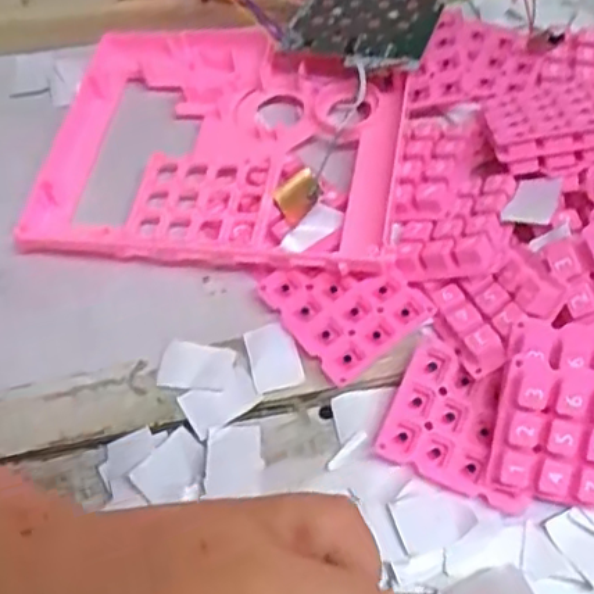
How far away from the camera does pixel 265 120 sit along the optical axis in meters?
0.37

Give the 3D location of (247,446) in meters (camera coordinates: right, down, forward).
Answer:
(-0.019, 0.058, 0.303)

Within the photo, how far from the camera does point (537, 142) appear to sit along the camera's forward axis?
0.32 metres

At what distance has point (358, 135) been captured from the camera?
35.5cm

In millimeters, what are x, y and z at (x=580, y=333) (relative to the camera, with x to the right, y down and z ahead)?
(103, 13, 279)

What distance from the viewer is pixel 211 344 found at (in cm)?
32.2

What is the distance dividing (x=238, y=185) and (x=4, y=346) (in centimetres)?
12.0

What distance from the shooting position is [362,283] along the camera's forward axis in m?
0.32

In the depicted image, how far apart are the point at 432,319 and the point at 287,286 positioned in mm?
62

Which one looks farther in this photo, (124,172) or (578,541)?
(124,172)

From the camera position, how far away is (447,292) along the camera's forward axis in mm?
314

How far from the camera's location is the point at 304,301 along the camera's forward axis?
321 mm

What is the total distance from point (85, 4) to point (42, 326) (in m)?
0.19

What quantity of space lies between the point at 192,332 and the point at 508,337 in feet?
0.42

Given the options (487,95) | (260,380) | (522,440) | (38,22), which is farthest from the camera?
(38,22)

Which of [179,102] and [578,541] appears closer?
[578,541]

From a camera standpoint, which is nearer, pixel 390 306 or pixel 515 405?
pixel 515 405

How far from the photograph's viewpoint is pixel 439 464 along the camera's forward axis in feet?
0.96

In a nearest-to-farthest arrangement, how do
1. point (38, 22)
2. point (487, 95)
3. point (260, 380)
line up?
point (260, 380) < point (487, 95) < point (38, 22)

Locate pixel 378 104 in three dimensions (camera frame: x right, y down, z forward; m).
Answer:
(0.038, -0.089, 0.359)

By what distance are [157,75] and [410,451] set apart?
230 millimetres

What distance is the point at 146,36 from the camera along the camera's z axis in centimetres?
39.9

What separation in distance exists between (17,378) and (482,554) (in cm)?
19.5
